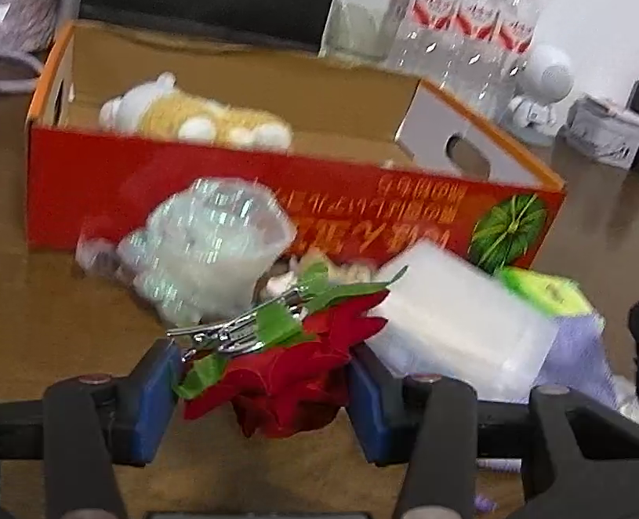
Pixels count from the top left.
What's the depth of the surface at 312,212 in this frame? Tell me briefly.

Its depth is about 31.4 cm.

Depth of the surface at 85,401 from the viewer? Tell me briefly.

Maybe 9.2 cm.

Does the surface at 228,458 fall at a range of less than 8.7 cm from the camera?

no

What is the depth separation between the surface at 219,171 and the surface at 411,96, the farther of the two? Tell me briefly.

By about 26.8 cm.

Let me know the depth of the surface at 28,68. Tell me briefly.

Somewhere near 49.7 cm.

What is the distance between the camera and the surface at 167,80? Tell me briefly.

Estimated at 41.5 cm.

